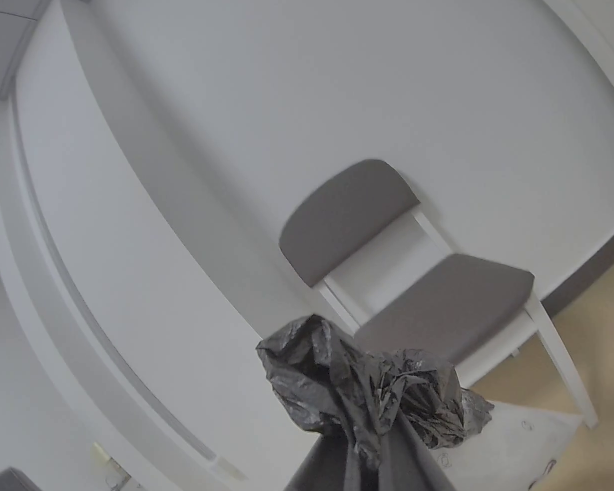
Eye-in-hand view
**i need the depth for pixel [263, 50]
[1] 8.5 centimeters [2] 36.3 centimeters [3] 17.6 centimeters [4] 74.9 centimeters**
4

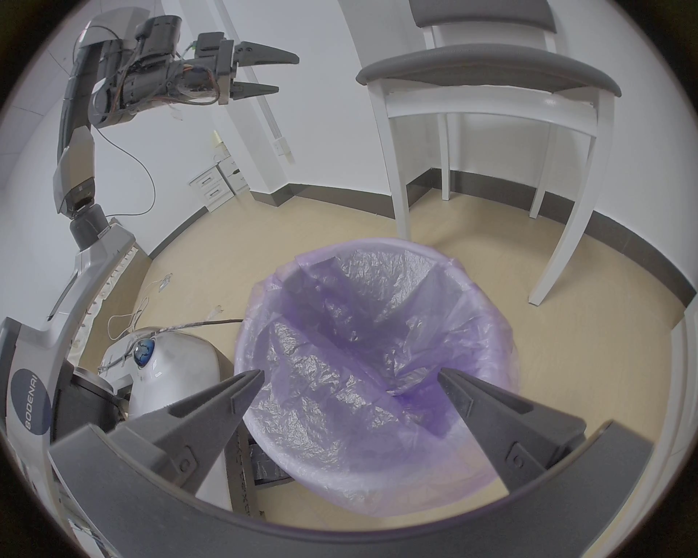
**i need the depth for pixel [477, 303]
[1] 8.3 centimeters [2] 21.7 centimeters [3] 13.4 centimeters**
3

